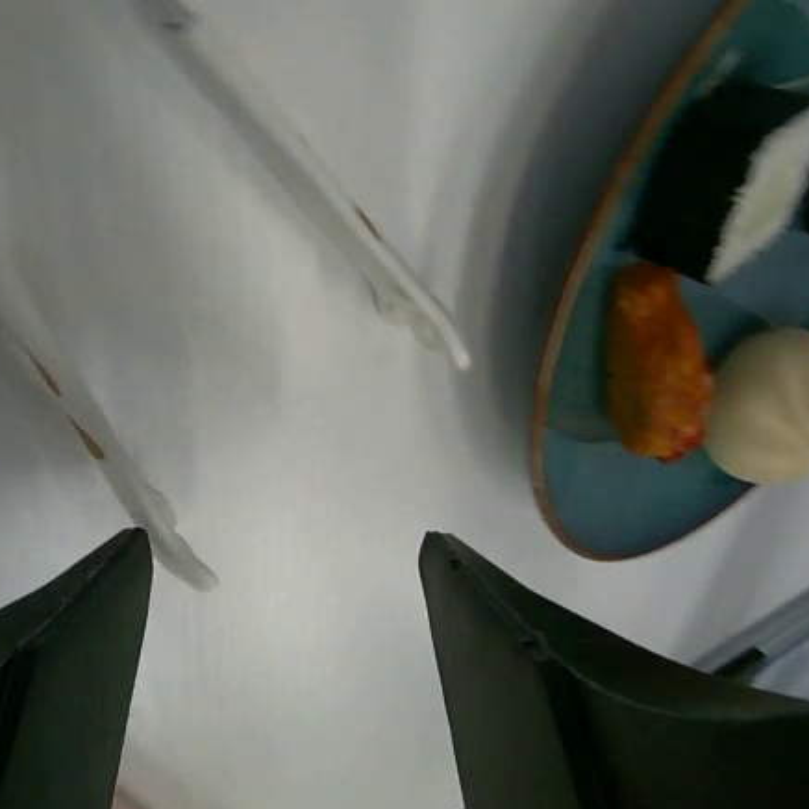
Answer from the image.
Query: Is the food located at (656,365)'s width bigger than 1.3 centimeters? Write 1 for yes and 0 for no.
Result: 1
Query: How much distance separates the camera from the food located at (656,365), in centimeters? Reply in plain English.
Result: The camera is separated from the food located at (656,365) by 20.2 centimeters.
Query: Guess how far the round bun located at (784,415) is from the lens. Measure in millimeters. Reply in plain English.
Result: The estimated depth of the round bun located at (784,415) from the camera is 250 millimeters.
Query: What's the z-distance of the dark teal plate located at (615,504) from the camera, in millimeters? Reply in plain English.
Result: Along the camera's viewing axis, the dark teal plate located at (615,504) is 259 millimeters out.
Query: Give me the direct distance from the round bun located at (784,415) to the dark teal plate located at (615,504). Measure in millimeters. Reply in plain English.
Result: A string stretched from the round bun located at (784,415) to the dark teal plate located at (615,504) would measure 65 millimeters.
